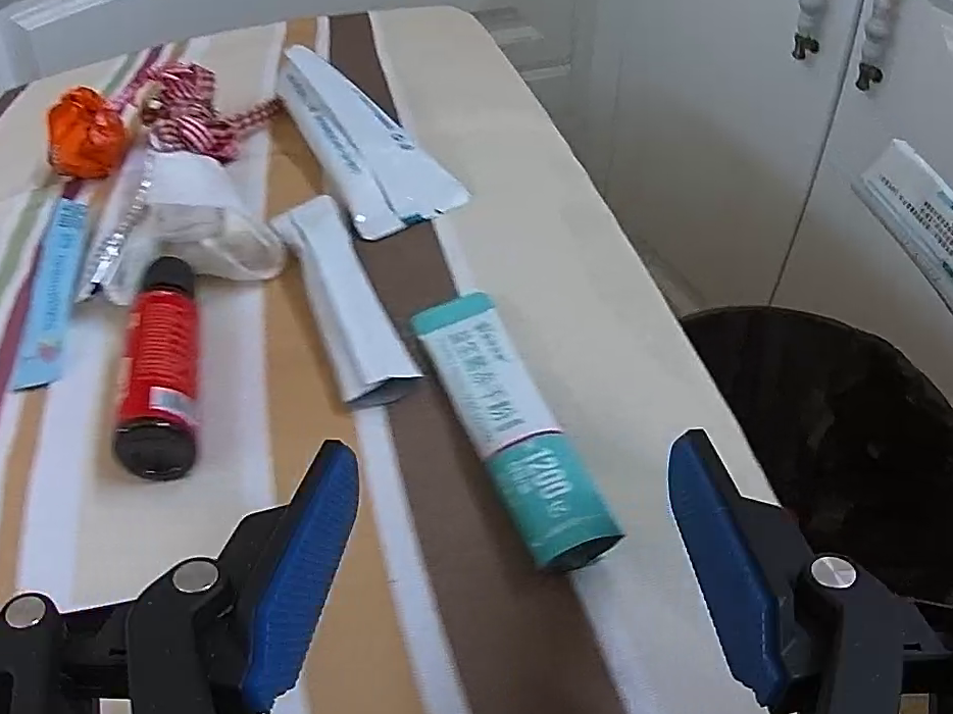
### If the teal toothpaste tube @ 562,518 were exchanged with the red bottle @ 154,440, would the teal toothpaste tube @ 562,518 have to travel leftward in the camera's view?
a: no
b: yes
b

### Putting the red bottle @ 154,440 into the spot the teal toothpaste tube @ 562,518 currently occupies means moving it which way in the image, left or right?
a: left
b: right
b

